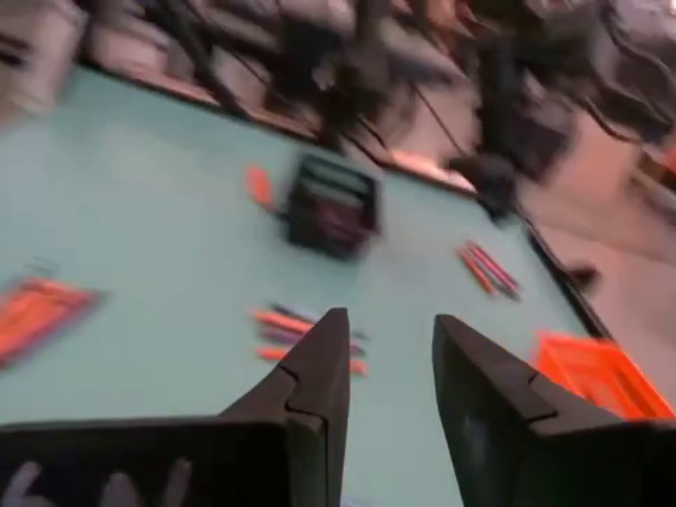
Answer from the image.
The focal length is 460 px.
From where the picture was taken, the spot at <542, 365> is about 16.8 inches away.
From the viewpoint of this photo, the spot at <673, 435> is 1.4 inches away.
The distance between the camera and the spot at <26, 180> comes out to 17.3 inches.
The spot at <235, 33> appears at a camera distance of 39.2 inches.
